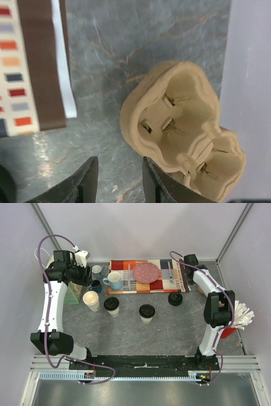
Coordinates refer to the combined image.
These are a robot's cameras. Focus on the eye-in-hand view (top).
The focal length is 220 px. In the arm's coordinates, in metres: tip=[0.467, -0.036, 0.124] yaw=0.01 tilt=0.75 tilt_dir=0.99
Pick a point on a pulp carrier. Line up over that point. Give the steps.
Pulp carrier: pixel (181, 127)
Spot straight below the gripper: (76, 128)
Gap right in the image ≈ 0.115 m
Gap up in the image ≈ -0.004 m
Image right, in the arm's axes = (cos(yaw), sin(yaw)) = (cos(0.01), sin(0.01)) = (1.000, 0.010)
Image up, in the arm's axes = (-sin(yaw), cos(yaw)) = (-0.010, 1.000)
Move = gap right · image right + gap up · image up = 0.115 · (1.000, 0.010) + (-0.004) · (-0.010, 1.000) = (0.115, -0.003) m
Goal = tip + move = (0.467, -0.036) + (0.115, -0.003) = (0.582, -0.039) m
Length of the move = √(0.115² + (-0.003)²) = 0.115 m
Lined up before the move (within 0.02 m)? 0.115 ≥ 0.02, so no
